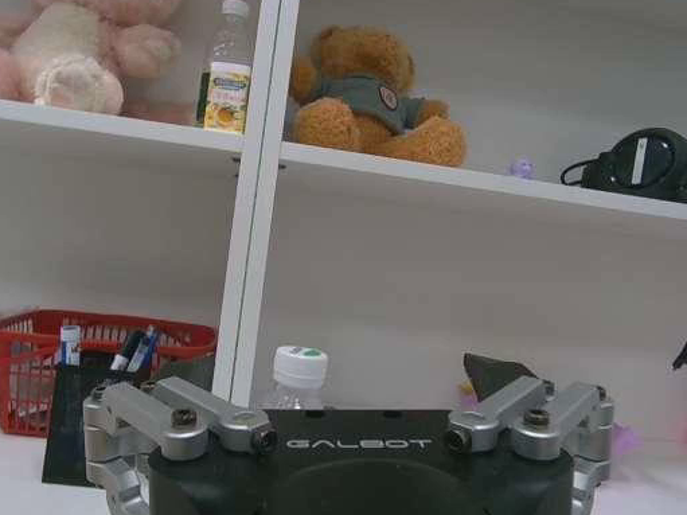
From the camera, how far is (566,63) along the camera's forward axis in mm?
846

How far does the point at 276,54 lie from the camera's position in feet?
1.726

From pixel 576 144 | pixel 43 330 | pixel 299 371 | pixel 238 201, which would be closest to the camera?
pixel 299 371

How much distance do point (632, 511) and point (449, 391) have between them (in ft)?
0.939

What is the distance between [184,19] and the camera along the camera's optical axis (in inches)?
28.83

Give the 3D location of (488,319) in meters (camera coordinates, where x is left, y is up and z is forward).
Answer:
(-0.225, -0.096, 0.836)

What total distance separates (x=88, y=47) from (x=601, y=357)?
0.870 meters

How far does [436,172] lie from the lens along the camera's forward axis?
22.02 inches

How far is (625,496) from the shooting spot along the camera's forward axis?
2.095ft

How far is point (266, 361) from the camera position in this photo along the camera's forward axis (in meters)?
0.771

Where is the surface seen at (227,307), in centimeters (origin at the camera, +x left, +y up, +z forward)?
(11.6, -5.0, 52.3)

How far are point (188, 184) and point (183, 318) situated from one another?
0.190m

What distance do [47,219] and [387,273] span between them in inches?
19.34

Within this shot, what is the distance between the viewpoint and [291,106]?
68.2 cm

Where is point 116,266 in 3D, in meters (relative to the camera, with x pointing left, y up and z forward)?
(0.319, -0.013, 0.723)

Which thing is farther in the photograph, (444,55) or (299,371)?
(444,55)

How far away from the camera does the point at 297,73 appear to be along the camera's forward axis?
0.661 meters

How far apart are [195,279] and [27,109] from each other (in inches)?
12.85

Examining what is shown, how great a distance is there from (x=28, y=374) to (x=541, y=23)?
2.839 feet

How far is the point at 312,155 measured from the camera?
0.535 meters

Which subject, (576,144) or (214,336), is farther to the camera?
(576,144)

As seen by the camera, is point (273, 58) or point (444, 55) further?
point (444, 55)

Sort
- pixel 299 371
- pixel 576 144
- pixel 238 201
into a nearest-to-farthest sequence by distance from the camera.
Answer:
pixel 299 371 → pixel 238 201 → pixel 576 144
